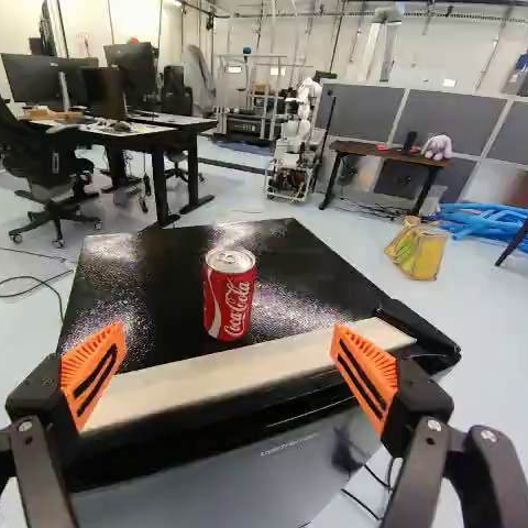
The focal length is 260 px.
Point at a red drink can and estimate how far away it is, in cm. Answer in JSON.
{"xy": [229, 295], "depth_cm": 28.0}
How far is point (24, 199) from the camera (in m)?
2.617
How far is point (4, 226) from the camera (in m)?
2.136
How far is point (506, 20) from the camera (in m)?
4.679
